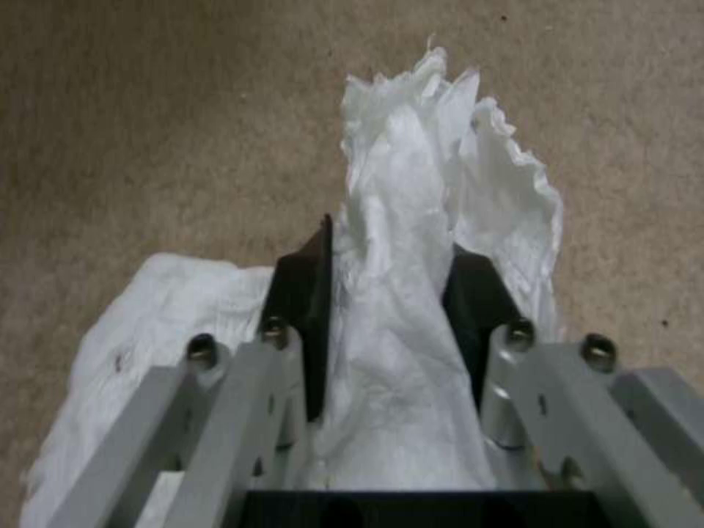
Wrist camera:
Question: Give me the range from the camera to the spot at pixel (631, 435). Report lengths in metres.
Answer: Estimated at 0.059 metres.

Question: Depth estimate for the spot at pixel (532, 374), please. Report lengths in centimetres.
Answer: 8.0 centimetres, roughly.

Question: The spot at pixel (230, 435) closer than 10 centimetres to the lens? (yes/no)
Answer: yes

